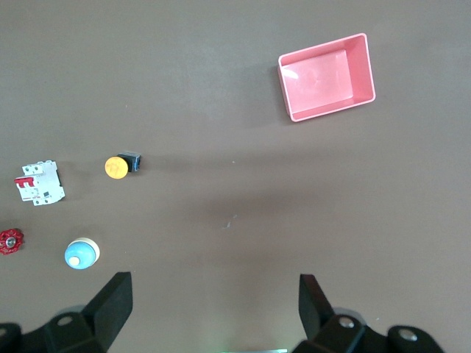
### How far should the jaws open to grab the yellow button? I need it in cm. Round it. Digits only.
4

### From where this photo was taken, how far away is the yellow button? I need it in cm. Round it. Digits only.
49

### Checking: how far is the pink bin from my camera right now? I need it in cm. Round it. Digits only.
53

